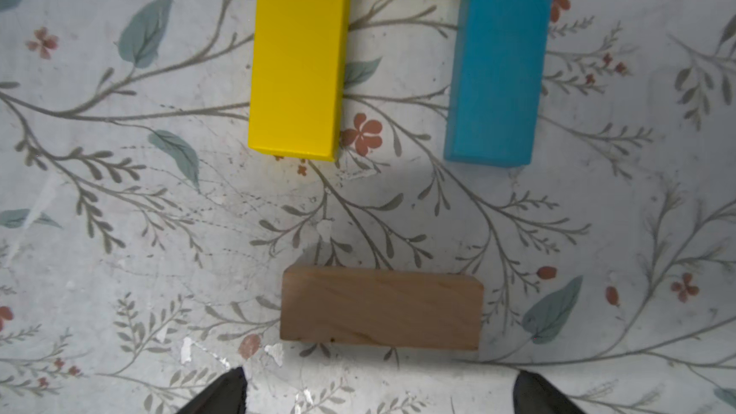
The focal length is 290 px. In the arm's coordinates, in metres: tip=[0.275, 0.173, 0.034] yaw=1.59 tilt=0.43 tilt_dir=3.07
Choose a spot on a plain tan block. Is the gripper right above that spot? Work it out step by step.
Plain tan block: at (344, 305)
Where the gripper would land: (383, 350)
Error right in the image ≈ -0.015 m
Error up in the image ≈ 0.022 m
Image right, in the arm's axes = (cos(yaw), sin(yaw)) = (cos(1.59), sin(1.59)) = (-0.019, 1.000)
Image up, in the arm's axes = (-sin(yaw), cos(yaw)) = (-1.000, -0.019)
Move = error right × image right + error up × image up = -0.015 × (-0.019, 1.000) + 0.022 × (-1.000, -0.019) = (-0.022, -0.015) m
Target = tip + move = (0.275, 0.173) + (-0.022, -0.015) = (0.253, 0.158) m
Distance to move = √((-0.022)² + (-0.015)²) = 0.027 m
Lined up (within 0.02 m)? 0.027 ≥ 0.02, so no
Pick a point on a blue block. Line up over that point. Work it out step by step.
Blue block: at (506, 4)
Where the gripper would land: (383, 350)
Error right in the image ≈ 0.041 m
Error up in the image ≈ 0.123 m
Image right, in the arm's axes = (cos(yaw), sin(yaw)) = (cos(1.59), sin(1.59)) = (-0.019, 1.000)
Image up, in the arm's axes = (-sin(yaw), cos(yaw)) = (-1.000, -0.019)
Move = error right × image right + error up × image up = 0.041 × (-0.019, 1.000) + 0.123 × (-1.000, -0.019) = (-0.124, 0.039) m
Target = tip + move = (0.275, 0.173) + (-0.124, 0.039) = (0.151, 0.212) m
Distance to move = √((-0.124)² + 0.039²) = 0.130 m
Lined up already (within 0.02 m)? 0.130 ≥ 0.02, so no
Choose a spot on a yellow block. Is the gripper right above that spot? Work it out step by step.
Yellow block: at (301, 16)
Where the gripper would land: (383, 350)
Error right in the image ≈ -0.030 m
Error up in the image ≈ 0.117 m
Image right, in the arm's axes = (cos(yaw), sin(yaw)) = (cos(1.59), sin(1.59)) = (-0.019, 1.000)
Image up, in the arm's axes = (-sin(yaw), cos(yaw)) = (-1.000, -0.019)
Move = error right × image right + error up × image up = -0.030 × (-0.019, 1.000) + 0.117 × (-1.000, -0.019) = (-0.116, -0.032) m
Target = tip + move = (0.275, 0.173) + (-0.116, -0.032) = (0.159, 0.141) m
Distance to move = √((-0.116)² + (-0.032)²) = 0.120 m
Lined up (within 0.02 m)? 0.120 ≥ 0.02, so no
